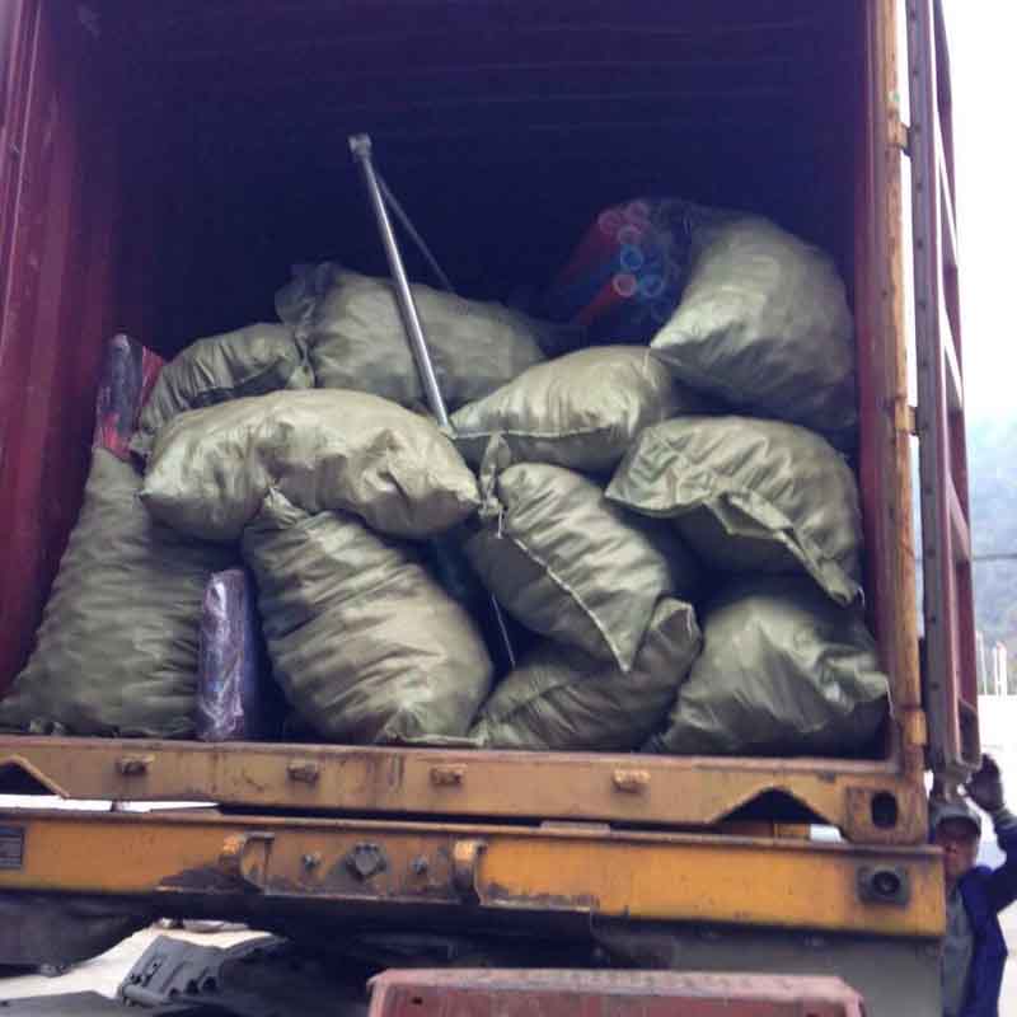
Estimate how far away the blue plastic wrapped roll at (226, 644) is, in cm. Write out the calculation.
Opposite edges: (230, 567), (229, 740)
Actual size ≈ 34.1 cm
Size in the image = sqrt((230 - 229)^2 + (740 - 567)^2) = 173 px
Focal length ≈ 1390 px
Distance from the camera = focal length * actual size / size in the image = 1390 * 34.1 / 173 = 274.0 cm
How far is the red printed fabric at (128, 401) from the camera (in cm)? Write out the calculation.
Opposite edges: (136, 340), (96, 447)
Actual size ≈ 26.4 cm
Size in the image = sqrt((136 - 96)^2 + (447 - 340)^2) = 114 px
Distance from the camera = focal length * actual size / size in the image = 1390 * 26.4 / 114 = 321.9 cm
